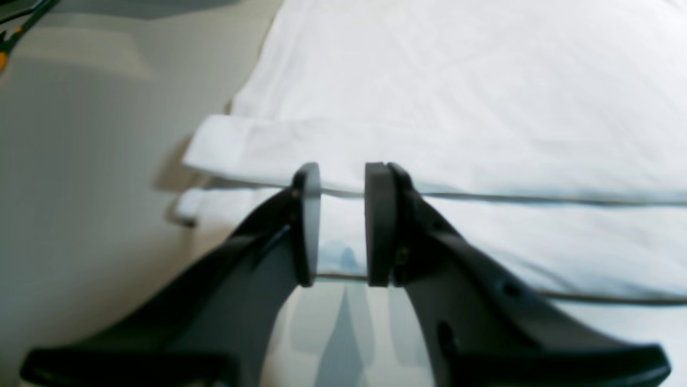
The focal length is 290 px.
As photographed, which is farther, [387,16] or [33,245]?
[387,16]

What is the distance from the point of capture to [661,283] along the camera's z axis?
141mm

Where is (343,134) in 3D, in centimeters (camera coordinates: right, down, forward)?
(-0.3, -3.9, 18.2)

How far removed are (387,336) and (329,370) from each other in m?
0.03

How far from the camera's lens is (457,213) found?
16.7cm

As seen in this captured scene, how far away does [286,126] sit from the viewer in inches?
7.29

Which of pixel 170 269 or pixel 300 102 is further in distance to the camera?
pixel 300 102

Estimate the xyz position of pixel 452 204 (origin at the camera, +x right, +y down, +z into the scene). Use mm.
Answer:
(60, 5, 170)

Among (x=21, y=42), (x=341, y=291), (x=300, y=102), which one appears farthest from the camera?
(x=21, y=42)

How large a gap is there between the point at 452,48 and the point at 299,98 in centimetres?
13.6

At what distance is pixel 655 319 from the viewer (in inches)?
5.24

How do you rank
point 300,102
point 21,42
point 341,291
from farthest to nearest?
point 21,42 → point 300,102 → point 341,291

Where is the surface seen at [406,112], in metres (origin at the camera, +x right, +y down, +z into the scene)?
(0.041, -0.060, 0.210)

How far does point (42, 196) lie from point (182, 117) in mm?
107

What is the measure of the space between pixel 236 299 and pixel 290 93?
0.20 metres

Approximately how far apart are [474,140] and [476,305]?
154 mm

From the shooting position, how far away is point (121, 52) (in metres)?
0.29

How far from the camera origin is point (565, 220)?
16.2 cm

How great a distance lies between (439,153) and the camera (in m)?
0.18

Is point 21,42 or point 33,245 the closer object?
point 33,245

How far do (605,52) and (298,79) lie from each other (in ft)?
0.83

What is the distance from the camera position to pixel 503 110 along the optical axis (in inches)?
8.19

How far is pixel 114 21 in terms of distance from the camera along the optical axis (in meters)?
0.32
